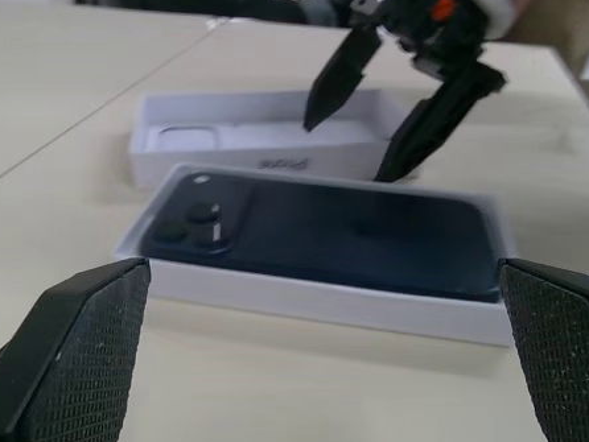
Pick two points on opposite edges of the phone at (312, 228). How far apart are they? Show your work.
Real size ≈ 15.7 cm
Endpoints: (159, 209), (498, 253)
Size in the image = √((498 − 159)² + (253 − 209)²) = 342 px
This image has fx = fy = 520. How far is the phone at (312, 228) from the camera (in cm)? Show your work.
Depth = focal length × real size ÷ size in the image = 520 × 15.7 ÷ 342 = 23.9 cm
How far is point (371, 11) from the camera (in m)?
0.291
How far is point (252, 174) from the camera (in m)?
0.279
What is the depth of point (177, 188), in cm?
26.4
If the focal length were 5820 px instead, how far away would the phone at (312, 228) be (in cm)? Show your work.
Depth = focal length × real size ÷ size in the image = 5820 × 15.7 ÷ 342 = 267.2 cm
